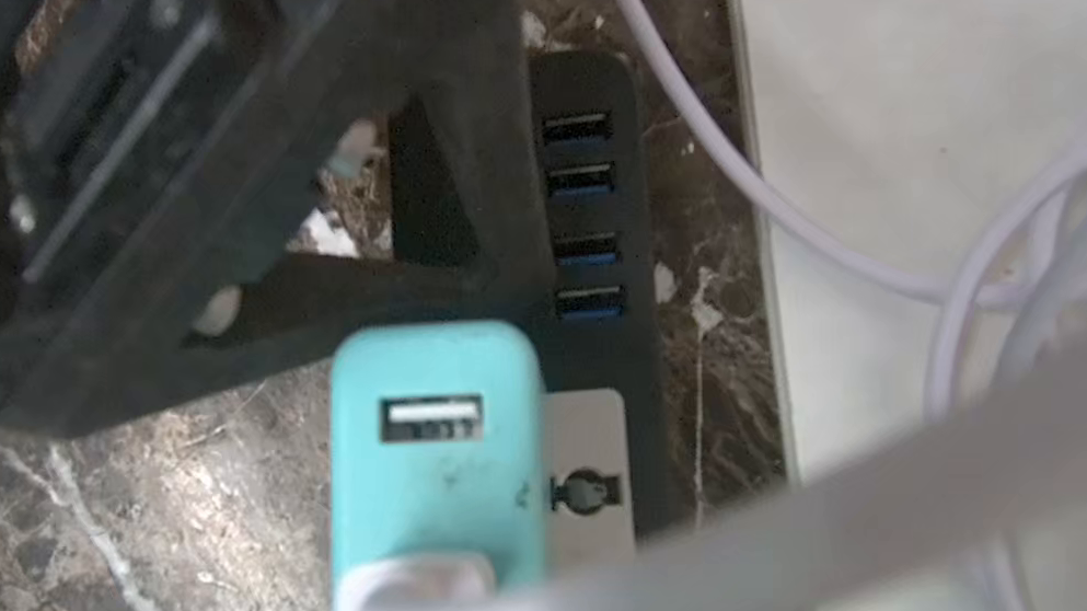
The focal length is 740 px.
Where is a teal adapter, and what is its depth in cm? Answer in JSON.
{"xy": [438, 390], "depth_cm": 9.1}
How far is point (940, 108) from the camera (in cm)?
14.7
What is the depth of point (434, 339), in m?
0.09
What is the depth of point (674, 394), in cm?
16.0
